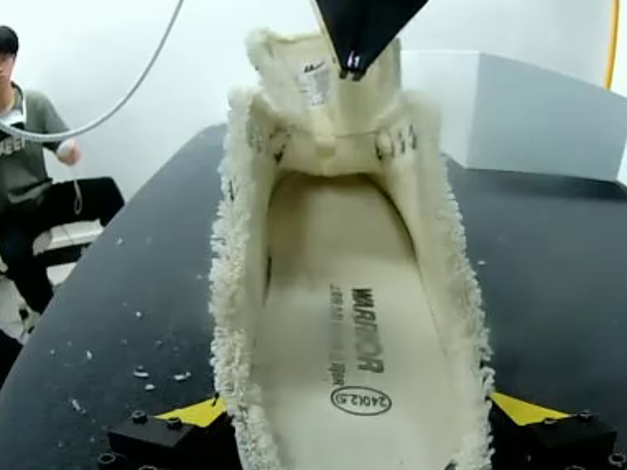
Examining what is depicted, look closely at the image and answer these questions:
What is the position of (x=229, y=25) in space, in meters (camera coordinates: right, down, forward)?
(-0.408, -0.950, 1.339)

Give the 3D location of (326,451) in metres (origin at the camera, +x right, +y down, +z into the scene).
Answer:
(0.002, 0.054, 0.075)

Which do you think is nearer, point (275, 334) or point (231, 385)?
point (231, 385)

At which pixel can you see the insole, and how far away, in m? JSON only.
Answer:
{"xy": [354, 331], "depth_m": 0.121}

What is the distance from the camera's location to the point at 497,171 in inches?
14.66

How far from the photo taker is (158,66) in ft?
4.59

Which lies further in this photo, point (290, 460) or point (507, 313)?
point (507, 313)

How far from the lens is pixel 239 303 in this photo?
91mm

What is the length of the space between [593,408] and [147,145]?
1836mm

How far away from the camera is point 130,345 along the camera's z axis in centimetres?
15.0

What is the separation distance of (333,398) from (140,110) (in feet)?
5.82

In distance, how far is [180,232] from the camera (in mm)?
254

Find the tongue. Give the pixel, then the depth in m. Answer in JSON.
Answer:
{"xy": [305, 84], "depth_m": 0.178}

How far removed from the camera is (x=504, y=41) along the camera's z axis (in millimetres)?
1368

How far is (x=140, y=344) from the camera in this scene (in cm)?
15.1

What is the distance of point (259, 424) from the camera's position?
0.244 ft

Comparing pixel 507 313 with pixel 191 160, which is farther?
pixel 191 160

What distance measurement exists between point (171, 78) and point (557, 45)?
1.95 meters

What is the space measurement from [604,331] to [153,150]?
180.3 cm
